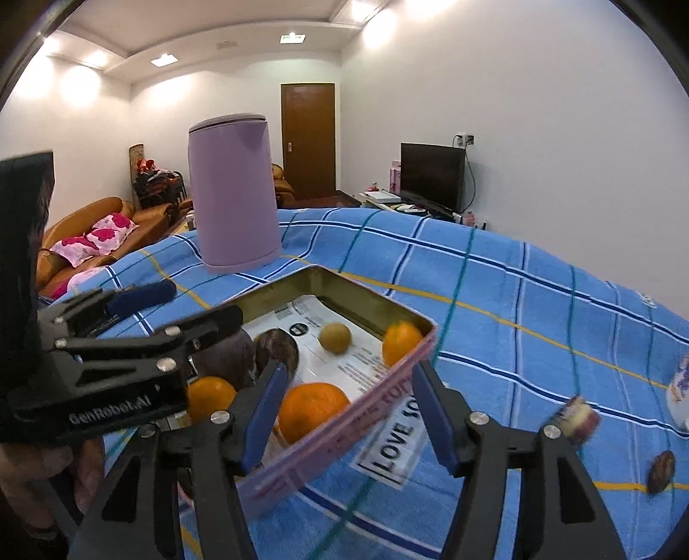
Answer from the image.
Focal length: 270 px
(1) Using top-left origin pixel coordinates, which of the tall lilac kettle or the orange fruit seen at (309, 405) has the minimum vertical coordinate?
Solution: the tall lilac kettle
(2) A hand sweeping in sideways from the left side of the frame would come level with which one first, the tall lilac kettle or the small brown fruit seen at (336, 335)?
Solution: the tall lilac kettle
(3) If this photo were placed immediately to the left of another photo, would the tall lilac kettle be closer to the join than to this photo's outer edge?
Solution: no
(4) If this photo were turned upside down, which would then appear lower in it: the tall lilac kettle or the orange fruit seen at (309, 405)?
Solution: the tall lilac kettle
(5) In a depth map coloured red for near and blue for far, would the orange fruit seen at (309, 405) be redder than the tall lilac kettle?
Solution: yes
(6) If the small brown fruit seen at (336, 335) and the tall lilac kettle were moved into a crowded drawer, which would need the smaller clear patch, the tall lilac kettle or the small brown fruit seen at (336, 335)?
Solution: the small brown fruit
